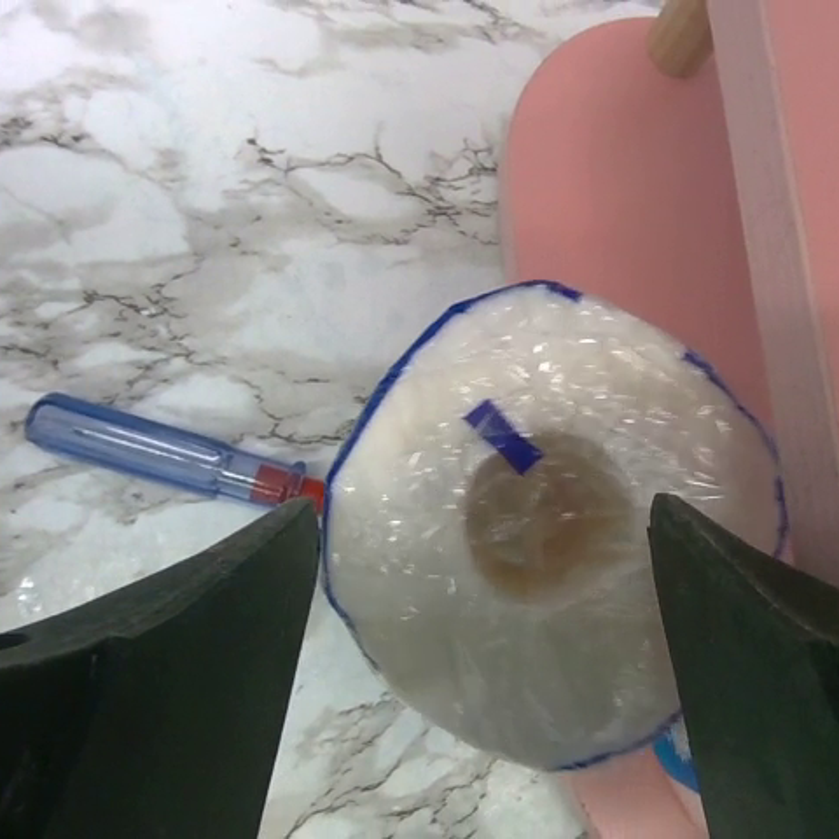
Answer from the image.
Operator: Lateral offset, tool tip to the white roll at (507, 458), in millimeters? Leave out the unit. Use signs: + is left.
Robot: -6
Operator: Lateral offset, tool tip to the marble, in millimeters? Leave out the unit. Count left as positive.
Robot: 115
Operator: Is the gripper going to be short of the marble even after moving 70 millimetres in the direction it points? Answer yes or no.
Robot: yes
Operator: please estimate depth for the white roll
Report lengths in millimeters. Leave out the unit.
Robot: 152
